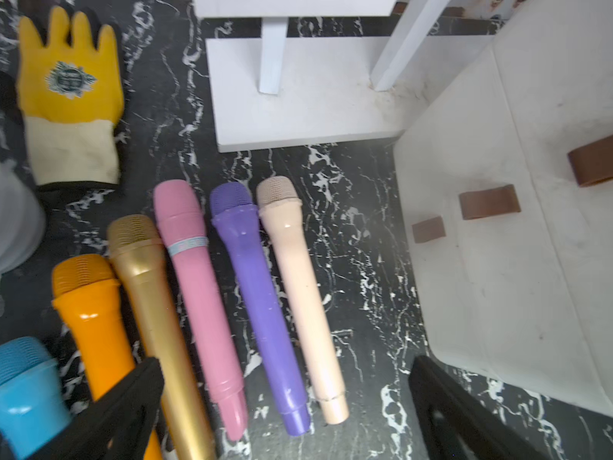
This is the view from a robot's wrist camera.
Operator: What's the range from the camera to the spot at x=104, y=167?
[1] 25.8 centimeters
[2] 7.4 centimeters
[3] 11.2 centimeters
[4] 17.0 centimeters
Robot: 1
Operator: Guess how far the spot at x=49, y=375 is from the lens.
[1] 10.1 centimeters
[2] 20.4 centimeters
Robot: 2
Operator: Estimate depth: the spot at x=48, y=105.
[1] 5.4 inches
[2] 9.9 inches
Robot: 2
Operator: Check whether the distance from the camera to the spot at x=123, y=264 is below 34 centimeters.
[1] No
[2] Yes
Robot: 2
